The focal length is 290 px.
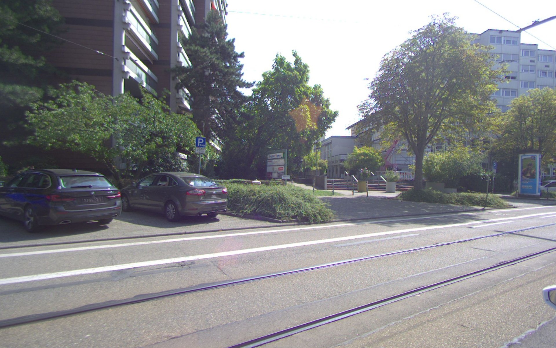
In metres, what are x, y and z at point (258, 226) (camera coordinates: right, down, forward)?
(-0.64, 1.43, 8.51)

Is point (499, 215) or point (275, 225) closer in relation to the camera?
point (275, 225)

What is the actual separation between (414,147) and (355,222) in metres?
11.6

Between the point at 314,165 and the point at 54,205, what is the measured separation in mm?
27170

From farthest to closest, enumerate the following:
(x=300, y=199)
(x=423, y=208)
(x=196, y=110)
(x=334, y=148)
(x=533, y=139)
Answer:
1. (x=334, y=148)
2. (x=533, y=139)
3. (x=196, y=110)
4. (x=423, y=208)
5. (x=300, y=199)

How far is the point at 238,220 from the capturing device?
908 cm

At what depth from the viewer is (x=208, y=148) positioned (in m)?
15.5

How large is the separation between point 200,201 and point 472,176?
31.4m

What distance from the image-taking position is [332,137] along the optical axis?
52993mm

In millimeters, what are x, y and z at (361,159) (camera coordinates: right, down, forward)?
(10336, -2023, 36169)

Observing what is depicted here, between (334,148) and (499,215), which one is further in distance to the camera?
(334,148)

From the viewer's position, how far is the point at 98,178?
755 centimetres

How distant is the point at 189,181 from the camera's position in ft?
29.1

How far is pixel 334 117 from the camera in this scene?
2771cm

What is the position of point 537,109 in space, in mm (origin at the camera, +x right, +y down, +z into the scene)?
(24342, -6090, 26999)

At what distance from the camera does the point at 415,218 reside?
1063cm

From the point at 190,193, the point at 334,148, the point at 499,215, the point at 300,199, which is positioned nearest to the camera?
the point at 190,193

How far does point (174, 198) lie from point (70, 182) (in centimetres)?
256

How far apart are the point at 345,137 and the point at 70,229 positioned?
5008cm

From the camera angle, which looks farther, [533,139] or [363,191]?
[533,139]

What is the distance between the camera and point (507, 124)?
3065 centimetres

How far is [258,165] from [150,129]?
45.7 ft

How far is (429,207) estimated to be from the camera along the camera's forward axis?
1430 centimetres
